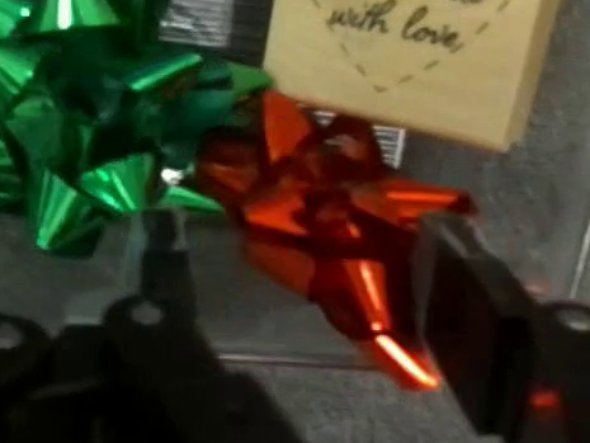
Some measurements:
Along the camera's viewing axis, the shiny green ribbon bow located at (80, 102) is 0.172 metres out.
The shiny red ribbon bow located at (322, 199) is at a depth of 0.179 metres.
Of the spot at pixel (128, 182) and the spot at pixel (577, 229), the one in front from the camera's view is the spot at pixel (128, 182).
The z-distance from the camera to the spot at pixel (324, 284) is 0.176 metres.
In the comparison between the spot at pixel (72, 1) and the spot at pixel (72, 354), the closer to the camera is the spot at pixel (72, 354).
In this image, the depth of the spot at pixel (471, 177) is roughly 0.244 metres.
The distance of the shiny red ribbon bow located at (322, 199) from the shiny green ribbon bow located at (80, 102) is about 0.050 metres.
